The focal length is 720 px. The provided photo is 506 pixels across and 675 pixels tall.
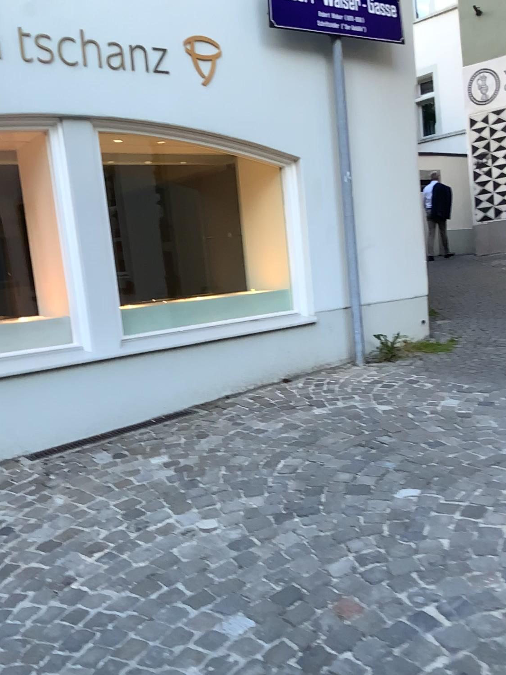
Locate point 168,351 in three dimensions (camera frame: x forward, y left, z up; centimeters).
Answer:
(457, 53, -9)

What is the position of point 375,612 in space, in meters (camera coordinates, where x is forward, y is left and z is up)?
(2.21, -0.38, -0.85)

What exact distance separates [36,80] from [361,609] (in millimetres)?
3252

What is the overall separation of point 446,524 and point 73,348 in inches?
97.1

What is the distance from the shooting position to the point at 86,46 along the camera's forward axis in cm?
418

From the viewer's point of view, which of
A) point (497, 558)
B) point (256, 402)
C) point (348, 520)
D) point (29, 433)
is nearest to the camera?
point (497, 558)

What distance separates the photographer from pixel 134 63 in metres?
4.37

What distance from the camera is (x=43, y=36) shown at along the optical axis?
4.03 m

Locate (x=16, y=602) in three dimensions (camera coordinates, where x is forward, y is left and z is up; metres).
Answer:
(2.53, 0.83, -0.93)

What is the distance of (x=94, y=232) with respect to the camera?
4276mm

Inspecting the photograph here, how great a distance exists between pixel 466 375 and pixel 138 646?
10.3ft

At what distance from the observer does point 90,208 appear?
4.26 metres

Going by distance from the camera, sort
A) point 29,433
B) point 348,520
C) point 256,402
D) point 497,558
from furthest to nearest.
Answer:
point 256,402 > point 29,433 > point 348,520 > point 497,558

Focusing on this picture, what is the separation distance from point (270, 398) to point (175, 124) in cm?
183

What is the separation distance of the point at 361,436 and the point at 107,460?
1.36 metres

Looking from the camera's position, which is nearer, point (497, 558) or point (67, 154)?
point (497, 558)

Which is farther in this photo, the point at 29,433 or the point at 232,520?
the point at 29,433

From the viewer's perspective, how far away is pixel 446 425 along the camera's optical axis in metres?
3.78

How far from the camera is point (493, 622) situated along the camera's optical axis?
207 centimetres

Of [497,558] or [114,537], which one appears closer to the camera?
[497,558]

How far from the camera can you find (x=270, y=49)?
4942mm

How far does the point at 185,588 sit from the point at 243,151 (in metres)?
3.22

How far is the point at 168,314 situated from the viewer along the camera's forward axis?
15.8 feet
